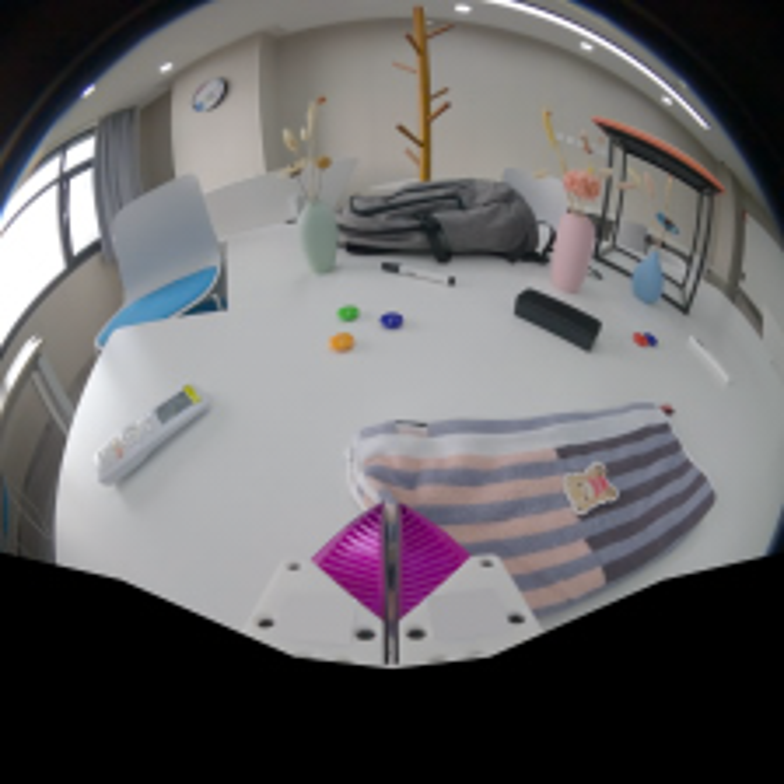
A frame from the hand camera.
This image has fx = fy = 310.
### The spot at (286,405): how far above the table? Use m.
0.000 m

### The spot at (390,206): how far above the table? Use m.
0.109 m

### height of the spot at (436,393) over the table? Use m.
0.000 m

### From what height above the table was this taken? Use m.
0.210 m

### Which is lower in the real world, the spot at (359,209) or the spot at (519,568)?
The spot at (519,568)

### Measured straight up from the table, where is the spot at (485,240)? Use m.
0.050 m

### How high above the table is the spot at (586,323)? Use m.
0.032 m

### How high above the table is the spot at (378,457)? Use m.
0.016 m

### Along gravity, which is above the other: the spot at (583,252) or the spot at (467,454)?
The spot at (583,252)

